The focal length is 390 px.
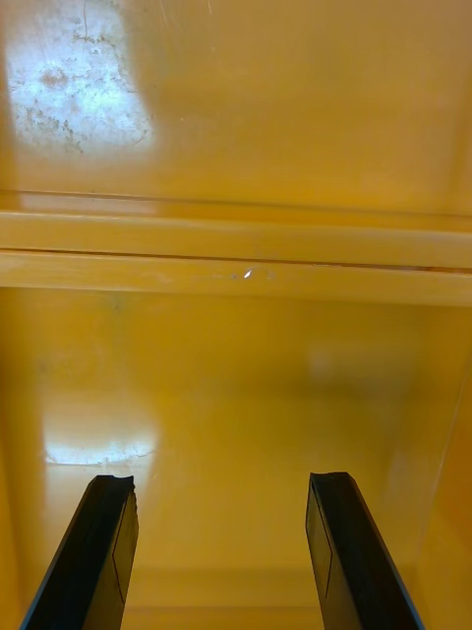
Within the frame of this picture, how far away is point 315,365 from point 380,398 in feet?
0.169

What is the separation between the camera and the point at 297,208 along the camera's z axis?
0.703ft

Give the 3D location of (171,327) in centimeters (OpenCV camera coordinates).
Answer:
(-3.3, 1.3, 23.2)

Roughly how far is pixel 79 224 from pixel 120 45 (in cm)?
10.3

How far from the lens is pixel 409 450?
0.266 m

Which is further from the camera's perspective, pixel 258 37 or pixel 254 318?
pixel 254 318

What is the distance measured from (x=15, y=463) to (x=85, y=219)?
0.194 m

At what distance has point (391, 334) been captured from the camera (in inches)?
9.43

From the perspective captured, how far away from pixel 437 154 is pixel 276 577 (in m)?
0.313

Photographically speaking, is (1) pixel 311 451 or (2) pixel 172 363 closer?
(2) pixel 172 363

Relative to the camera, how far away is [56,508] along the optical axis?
26.7 centimetres

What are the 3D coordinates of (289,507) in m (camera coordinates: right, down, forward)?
(0.045, 0.145, 0.275)

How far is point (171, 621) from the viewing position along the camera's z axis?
294 mm

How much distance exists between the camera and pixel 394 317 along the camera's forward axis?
0.236 meters

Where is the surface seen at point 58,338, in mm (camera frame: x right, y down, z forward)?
(-101, 19, 230)

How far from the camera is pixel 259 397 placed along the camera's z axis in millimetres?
248

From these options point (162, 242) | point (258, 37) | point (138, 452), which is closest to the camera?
point (162, 242)

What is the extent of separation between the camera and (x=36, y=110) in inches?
7.65

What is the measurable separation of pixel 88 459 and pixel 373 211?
0.237 m

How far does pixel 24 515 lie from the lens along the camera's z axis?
267 millimetres

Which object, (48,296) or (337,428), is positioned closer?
(48,296)

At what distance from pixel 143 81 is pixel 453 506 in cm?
32.7

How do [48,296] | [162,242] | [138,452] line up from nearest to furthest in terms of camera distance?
[162,242]
[48,296]
[138,452]
